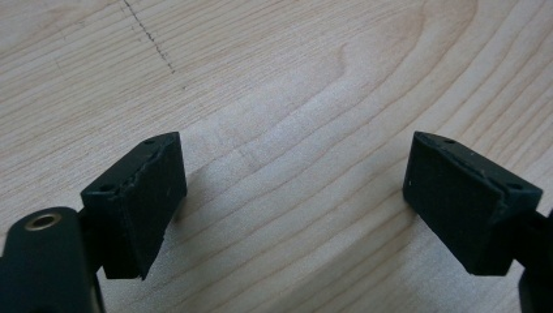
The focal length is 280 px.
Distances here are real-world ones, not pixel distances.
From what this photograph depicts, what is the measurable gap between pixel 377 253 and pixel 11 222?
0.414 feet

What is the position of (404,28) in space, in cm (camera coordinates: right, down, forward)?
(6.3, -6.3, 13.8)

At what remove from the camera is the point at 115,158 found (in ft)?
0.351

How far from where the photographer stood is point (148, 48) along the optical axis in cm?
12.9

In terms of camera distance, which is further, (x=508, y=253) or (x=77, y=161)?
(x=77, y=161)

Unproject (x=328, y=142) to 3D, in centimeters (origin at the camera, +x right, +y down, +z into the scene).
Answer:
(2.0, -0.6, 11.2)

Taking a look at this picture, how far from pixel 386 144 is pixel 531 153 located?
0.191 feet

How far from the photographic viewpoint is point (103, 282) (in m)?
0.089

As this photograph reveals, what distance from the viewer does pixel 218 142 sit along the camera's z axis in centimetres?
11.1

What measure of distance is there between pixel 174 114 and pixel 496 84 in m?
0.141

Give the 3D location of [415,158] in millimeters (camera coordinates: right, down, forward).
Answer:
(43, 1, 88)

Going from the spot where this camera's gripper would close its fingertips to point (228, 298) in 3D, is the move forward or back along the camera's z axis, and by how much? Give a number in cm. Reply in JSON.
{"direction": "back", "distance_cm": 1.9}

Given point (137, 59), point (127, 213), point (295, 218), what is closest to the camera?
point (127, 213)

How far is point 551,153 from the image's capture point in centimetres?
11.2

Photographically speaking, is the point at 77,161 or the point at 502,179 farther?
the point at 77,161

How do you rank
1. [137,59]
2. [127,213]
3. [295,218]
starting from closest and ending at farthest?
1. [127,213]
2. [295,218]
3. [137,59]

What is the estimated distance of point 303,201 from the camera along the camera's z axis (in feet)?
0.336

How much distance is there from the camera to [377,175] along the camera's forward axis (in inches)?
4.21

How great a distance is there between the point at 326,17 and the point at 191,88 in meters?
0.075

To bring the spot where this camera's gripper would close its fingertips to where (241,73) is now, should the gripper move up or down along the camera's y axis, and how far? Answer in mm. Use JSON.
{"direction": "up", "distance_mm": 32}

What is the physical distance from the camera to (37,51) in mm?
127

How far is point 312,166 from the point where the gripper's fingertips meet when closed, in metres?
0.012

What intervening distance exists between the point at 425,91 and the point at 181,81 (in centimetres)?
10.6

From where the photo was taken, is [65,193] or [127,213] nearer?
[127,213]

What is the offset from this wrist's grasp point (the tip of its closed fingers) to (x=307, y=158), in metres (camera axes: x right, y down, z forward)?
(0.007, 0.005, 0.001)

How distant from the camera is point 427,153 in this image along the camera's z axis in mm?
82

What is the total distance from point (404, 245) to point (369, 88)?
0.216 feet
